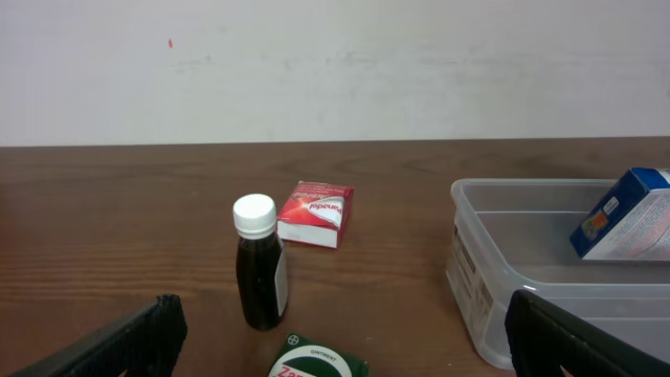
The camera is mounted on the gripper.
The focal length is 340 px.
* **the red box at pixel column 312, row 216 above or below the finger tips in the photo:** Above.
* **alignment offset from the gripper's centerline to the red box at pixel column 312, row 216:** Left by 0.028 meters and down by 0.115 meters.
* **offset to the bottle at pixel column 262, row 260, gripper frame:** Left by 0.056 meters, down by 0.084 meters and forward by 0.131 meters.
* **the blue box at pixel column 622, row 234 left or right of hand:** Right.
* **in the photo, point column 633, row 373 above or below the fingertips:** Below.
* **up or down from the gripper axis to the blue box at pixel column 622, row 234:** Down.
